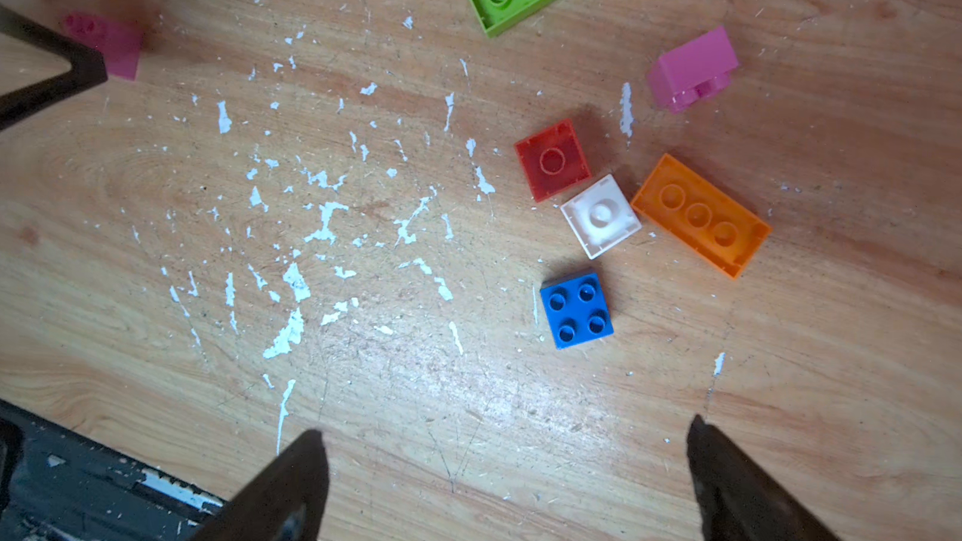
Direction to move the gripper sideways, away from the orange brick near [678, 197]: left.
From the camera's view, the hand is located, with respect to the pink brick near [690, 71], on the left.
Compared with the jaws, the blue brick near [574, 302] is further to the right in the image.
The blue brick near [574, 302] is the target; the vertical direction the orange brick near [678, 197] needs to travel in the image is down.
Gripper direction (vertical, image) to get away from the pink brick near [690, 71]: down.
